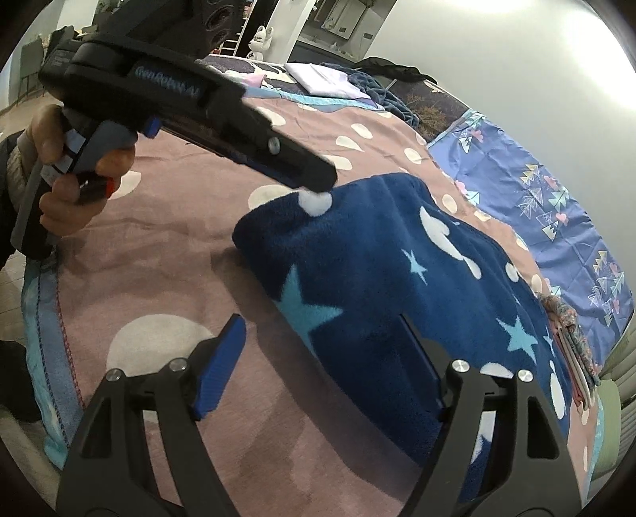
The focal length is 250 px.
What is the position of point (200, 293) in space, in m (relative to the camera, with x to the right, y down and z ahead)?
(-0.074, 0.026, 0.138)

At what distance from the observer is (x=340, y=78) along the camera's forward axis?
2.713 ft

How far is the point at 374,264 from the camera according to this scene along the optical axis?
0.14 meters

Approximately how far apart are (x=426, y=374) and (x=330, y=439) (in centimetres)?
7.5

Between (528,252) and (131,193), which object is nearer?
(131,193)

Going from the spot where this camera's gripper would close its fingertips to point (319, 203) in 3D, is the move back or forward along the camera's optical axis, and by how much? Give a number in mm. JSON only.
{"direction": "forward", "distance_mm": 41}

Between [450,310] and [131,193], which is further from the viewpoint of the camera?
[131,193]

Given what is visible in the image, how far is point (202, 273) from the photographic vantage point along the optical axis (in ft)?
0.49

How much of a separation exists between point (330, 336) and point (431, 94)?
144.7cm

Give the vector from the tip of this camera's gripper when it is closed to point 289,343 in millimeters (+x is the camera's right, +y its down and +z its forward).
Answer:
(-19, 18, 10)

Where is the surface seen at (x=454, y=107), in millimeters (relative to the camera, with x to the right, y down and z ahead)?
(727, -775, 982)

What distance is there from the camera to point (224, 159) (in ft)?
0.85

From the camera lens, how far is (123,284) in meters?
0.12

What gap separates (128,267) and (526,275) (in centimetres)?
84.1

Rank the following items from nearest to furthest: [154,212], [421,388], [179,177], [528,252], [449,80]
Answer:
[421,388], [154,212], [179,177], [528,252], [449,80]

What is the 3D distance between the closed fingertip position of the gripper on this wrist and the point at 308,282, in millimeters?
22

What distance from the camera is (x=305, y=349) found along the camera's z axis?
140 millimetres

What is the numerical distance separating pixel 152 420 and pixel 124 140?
0.466 ft

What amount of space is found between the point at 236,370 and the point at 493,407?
12.1 cm

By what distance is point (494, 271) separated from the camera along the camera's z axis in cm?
23.3

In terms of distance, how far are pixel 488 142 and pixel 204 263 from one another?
1.30 meters

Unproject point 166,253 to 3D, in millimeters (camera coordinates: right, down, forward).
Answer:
(-106, 1, 146)

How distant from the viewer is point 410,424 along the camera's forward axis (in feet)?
0.30

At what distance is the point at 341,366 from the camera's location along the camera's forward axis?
0.12m

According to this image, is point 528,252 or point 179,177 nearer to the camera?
point 179,177

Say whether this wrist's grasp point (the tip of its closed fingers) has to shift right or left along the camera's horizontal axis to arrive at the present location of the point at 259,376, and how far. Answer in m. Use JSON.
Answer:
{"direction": "left", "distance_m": 0.033}

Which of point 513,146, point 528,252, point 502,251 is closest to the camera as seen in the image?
point 502,251
